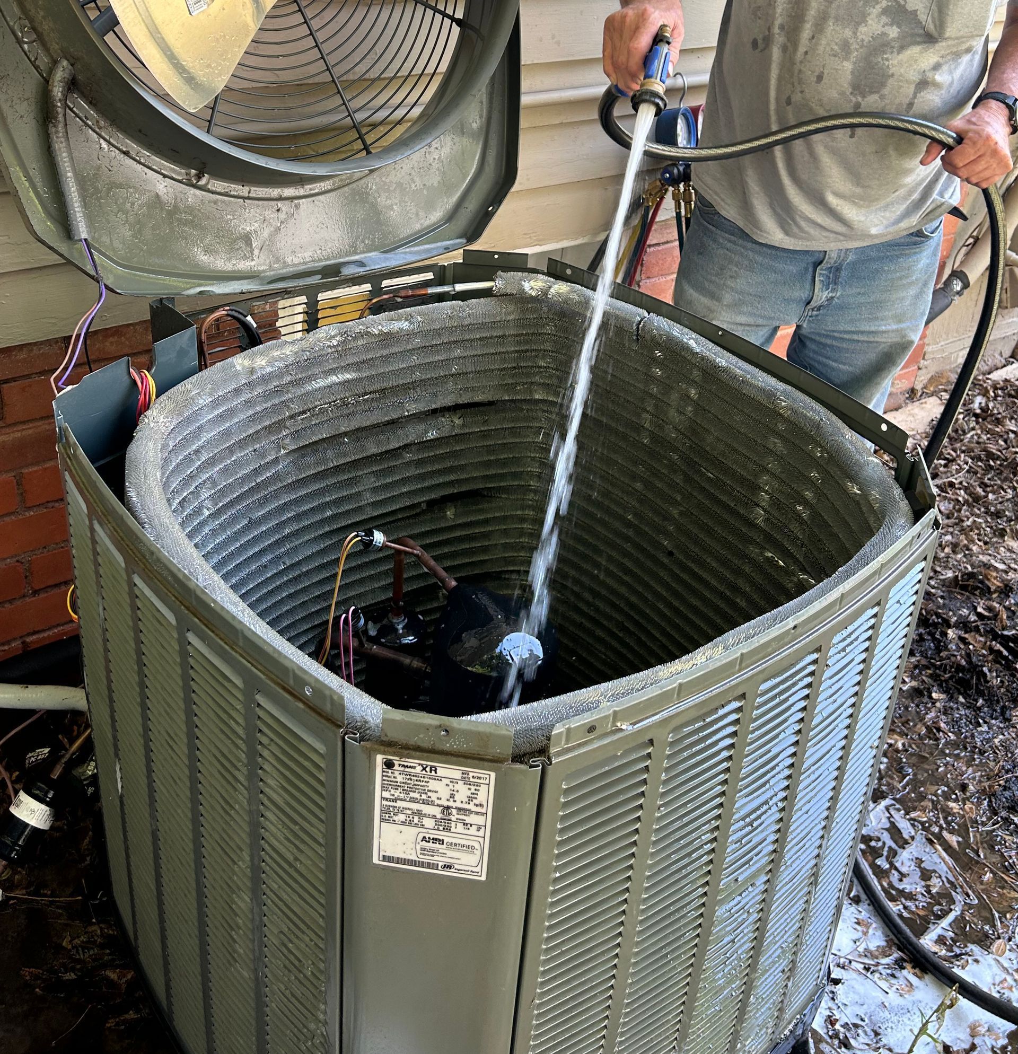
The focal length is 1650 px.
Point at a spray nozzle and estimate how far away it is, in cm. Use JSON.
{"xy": [656, 73], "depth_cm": 217.3}
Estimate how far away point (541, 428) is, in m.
2.442
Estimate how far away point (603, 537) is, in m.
2.436
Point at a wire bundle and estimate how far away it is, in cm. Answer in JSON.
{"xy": [79, 331], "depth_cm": 207.3}
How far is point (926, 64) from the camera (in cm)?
235.4
